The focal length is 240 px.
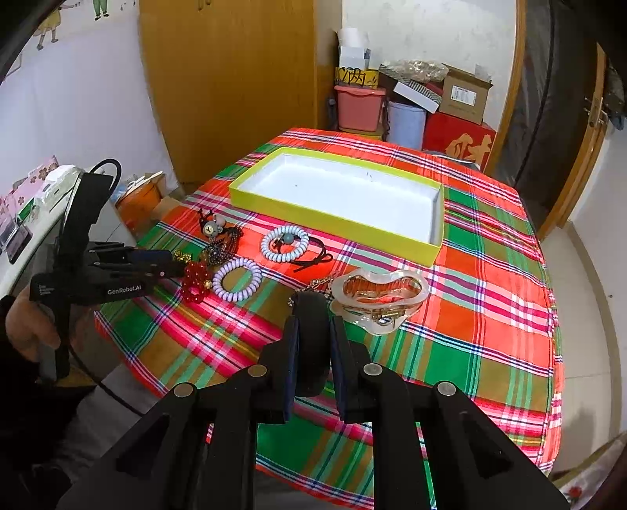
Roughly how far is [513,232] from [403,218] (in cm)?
21.2

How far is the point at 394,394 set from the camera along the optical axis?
61 millimetres

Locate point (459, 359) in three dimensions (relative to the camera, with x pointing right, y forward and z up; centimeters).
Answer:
(13.9, 18.4, -9.0)

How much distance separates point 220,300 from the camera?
23.3 centimetres

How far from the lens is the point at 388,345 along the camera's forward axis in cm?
20.1

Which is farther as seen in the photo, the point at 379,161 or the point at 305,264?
the point at 379,161

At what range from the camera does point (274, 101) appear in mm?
739

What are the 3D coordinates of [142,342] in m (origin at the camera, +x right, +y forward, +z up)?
(-0.176, 0.195, -0.082)

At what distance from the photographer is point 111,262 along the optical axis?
7.91 inches

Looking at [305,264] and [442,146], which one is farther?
[442,146]

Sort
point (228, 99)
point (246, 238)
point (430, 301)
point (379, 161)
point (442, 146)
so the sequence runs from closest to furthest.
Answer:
point (430, 301) → point (246, 238) → point (379, 161) → point (228, 99) → point (442, 146)

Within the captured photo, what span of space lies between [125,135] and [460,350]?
133.9cm

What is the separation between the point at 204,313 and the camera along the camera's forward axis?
22.3 centimetres

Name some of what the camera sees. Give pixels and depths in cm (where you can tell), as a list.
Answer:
- black band (312,353)
- gold chain (182,256)
- purple coil tie (237,264)
- red bead bracelet (195,281)
- shallow yellow-green box (333,220): 26.6 cm
- pale blue coil tie (267,245)

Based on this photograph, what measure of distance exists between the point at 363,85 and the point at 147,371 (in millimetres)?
1153

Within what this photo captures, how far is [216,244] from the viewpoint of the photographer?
27.7 centimetres

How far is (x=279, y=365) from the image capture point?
78mm

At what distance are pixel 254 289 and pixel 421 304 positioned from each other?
0.16 m
